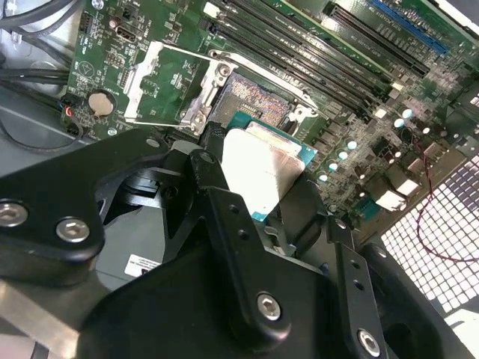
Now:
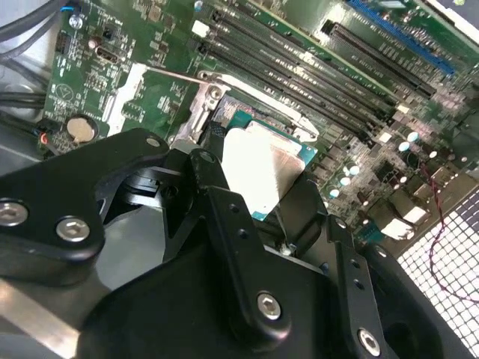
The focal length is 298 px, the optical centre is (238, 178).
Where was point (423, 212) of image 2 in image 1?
[416, 185]
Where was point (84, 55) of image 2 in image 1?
[104, 34]
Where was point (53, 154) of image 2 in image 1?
[76, 127]
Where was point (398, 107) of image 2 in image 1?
[393, 84]
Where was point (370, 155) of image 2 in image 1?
[367, 132]
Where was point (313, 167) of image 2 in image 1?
[313, 141]
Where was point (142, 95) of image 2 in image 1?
[157, 72]
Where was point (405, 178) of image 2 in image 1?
[399, 153]
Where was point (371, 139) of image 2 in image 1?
[368, 115]
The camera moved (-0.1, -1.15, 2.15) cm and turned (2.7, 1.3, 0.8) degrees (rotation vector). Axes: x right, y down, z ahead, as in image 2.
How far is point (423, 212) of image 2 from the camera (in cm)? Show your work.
In image 1: (416, 185)
Lens distortion: small
With the camera's turn undone = (416, 185) rotated by (-2.7, -1.3, -0.8) degrees = (407, 196)
Shift in x = 407 - 423 = -16 px
Pixels from centre = 407 - 238 = 169 px
Depth = (focal length * move right - pixels from centre * move ahead) / shift = (298 * (-0.1) - 169 * 2.15) / (-16) = (-29.8 - 363.35) / (-16) = -393.15 / (-16) = 24.6 cm
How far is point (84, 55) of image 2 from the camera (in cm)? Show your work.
In image 1: (104, 34)
Lens distortion: small
With the camera's turn undone = (104, 34) rotated by (-2.7, -1.3, -0.8) degrees = (97, 51)
Shift in x = 97 - 84 = 13 px
Pixels from centre = 97 - 238 = -141 px
Depth = (focal length * move right - pixels from centre * move ahead) / shift = (298 * (-0.1) - (-141) * 2.15) / 13 = (-29.8 - (-303.15)) / 13 = 273.35 / 13 = 21.0 cm
